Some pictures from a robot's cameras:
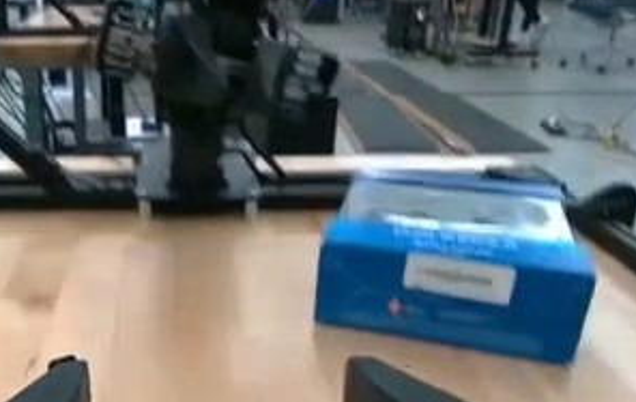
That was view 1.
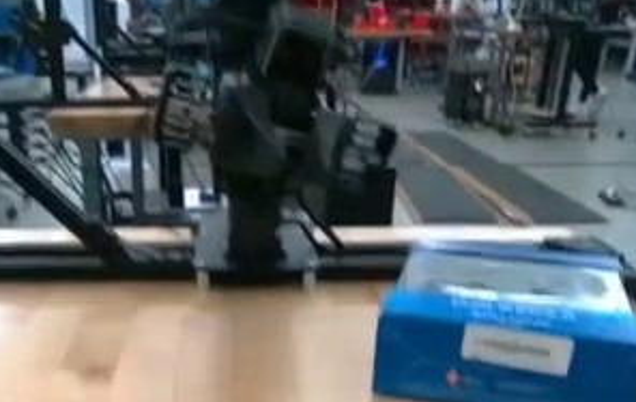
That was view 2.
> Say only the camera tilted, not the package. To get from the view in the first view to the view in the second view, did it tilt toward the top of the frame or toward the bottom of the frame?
toward the top of the frame
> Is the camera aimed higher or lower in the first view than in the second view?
lower
